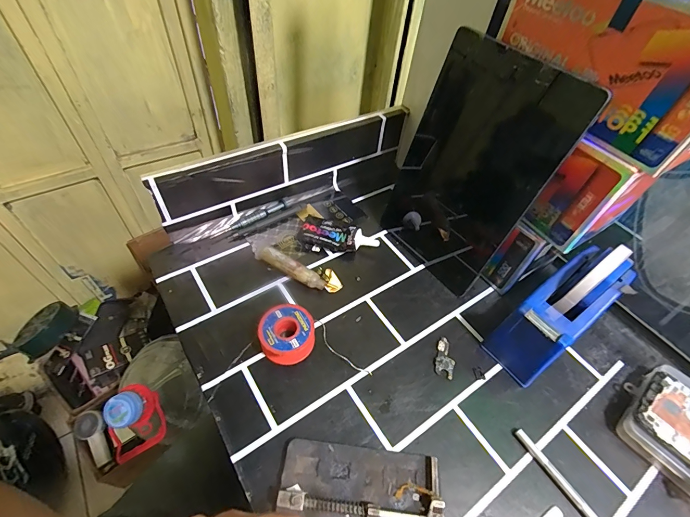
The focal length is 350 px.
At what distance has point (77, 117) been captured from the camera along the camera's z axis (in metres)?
0.759

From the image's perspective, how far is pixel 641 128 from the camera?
25.4 cm

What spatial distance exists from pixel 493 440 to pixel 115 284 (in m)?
1.161

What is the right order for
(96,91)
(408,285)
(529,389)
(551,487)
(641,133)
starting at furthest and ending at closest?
(96,91) → (408,285) → (529,389) → (551,487) → (641,133)

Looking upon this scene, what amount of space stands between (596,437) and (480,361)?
0.117 m

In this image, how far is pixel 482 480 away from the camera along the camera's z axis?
0.299m

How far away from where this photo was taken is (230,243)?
43.6 centimetres

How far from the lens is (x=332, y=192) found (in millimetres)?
518

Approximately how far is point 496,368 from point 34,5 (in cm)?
90.8

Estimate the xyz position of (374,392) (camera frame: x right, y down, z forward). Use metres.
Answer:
(0.029, 0.130, 0.338)

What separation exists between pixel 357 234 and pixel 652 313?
37.8 centimetres

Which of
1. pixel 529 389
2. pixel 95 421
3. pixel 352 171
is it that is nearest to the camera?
pixel 529 389

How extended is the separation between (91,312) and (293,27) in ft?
3.120

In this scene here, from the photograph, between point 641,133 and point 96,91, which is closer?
point 641,133

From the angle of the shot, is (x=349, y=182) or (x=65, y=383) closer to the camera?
(x=349, y=182)

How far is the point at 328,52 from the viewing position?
2.661ft

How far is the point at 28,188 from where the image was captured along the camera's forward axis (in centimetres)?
78.7

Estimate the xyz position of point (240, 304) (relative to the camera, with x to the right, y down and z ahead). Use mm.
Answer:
(-116, 50, 388)

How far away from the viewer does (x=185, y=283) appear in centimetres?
39.7

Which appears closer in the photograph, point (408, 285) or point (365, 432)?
point (365, 432)

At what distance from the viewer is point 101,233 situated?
968 millimetres

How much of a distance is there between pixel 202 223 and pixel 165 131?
598 mm

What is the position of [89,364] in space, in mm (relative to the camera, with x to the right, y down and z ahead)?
(-679, 283, 930)
